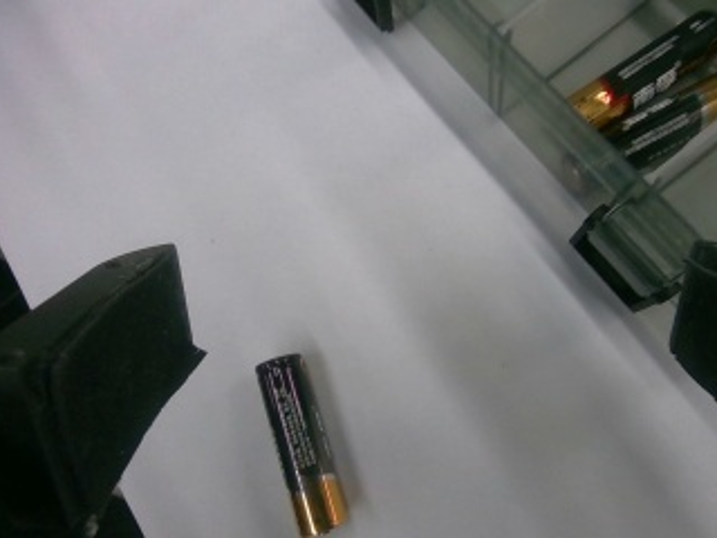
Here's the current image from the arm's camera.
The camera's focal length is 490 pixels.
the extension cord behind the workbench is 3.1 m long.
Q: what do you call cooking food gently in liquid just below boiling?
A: simmering
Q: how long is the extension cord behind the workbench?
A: 3.1 m
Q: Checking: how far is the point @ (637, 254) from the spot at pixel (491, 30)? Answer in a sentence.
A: That's roughly 0.062 m.
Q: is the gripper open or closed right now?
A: it's open, with its black fingers spread well apart.
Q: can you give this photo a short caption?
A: a black and gold battery lies on a white surface near a clear container with more batteries in it.
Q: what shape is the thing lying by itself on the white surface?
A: it's a slim cylinder.
